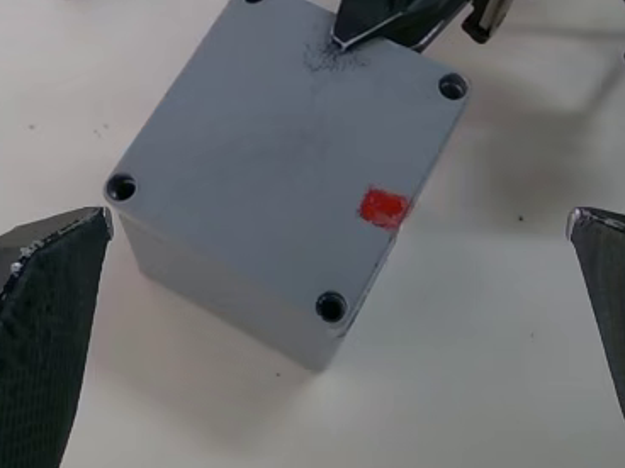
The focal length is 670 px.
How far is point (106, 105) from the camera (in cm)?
24.6
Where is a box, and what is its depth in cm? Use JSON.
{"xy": [277, 216], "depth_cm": 16.6}
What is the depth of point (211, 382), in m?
0.200
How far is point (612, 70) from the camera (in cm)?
27.2
